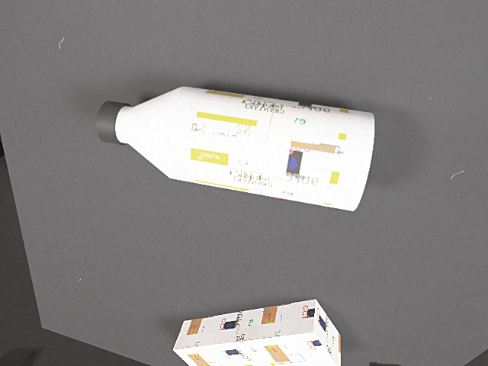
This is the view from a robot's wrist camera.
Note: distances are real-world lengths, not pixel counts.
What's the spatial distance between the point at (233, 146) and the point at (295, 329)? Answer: ~22.9cm.
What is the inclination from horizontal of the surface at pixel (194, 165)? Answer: ~3 degrees.
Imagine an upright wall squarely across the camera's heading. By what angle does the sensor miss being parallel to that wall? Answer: ~51 degrees.
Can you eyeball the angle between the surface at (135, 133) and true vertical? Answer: ~57 degrees.
